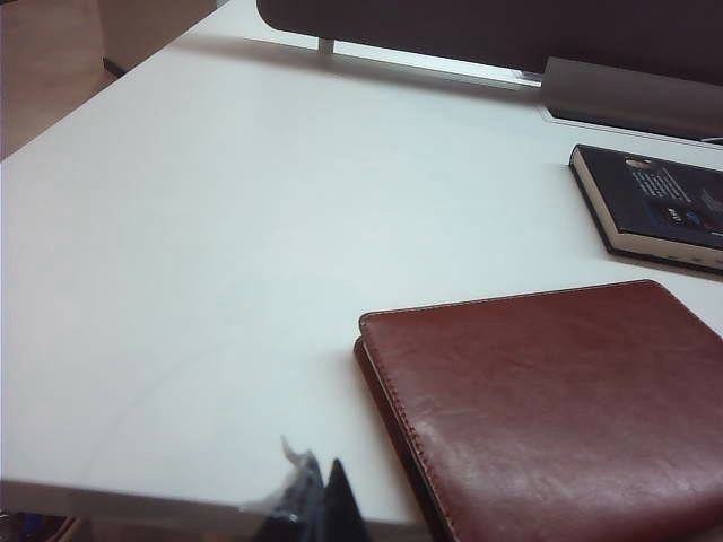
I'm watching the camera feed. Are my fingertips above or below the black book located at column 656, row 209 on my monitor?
In the 2D image, the fingertips are below the black book located at column 656, row 209.

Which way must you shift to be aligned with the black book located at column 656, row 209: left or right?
Right, no doubt.

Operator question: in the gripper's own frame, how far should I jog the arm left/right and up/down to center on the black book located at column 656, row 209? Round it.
It's 10 in to the right and 3 in down in the gripper's frame.

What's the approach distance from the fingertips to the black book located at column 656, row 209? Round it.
I'd say 14 in.

